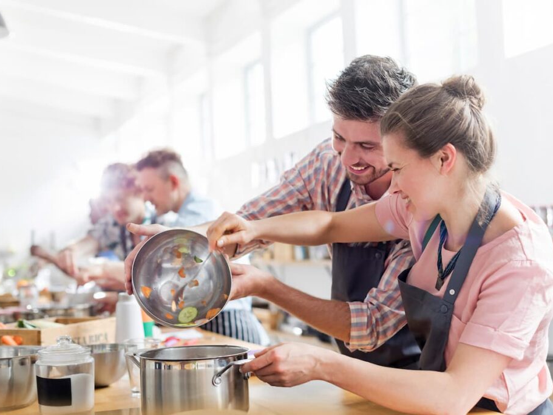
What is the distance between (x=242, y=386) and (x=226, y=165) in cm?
674

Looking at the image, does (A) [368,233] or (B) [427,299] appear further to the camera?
(A) [368,233]

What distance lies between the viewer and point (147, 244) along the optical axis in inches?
65.0

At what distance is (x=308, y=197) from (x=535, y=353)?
3.36 ft

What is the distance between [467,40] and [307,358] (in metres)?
3.53

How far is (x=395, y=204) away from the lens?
193 cm

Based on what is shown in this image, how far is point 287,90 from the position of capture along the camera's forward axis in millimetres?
6976

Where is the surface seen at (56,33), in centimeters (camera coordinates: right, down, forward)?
(-282, -224, 901)

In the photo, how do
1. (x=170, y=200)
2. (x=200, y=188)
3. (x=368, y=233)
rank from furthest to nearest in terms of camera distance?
(x=200, y=188), (x=170, y=200), (x=368, y=233)

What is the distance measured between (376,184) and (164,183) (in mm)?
1728

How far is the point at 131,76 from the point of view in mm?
10977

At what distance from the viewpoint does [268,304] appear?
6.91 m

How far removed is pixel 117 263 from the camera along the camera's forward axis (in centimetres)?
346

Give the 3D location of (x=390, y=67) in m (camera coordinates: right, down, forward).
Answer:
(0.33, -0.40, 2.03)

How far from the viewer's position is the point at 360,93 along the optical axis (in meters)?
1.93

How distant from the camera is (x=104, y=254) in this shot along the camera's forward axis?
5147mm

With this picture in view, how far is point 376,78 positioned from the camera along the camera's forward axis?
6.48 ft

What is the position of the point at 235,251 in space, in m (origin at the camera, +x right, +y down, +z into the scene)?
(-0.13, 0.13, 2.13)

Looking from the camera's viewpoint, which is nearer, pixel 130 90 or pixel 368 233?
pixel 368 233

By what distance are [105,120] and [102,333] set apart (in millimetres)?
10784

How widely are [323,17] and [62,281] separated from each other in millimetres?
3335

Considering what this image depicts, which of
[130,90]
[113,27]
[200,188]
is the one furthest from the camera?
[130,90]

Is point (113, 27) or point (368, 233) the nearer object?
point (368, 233)
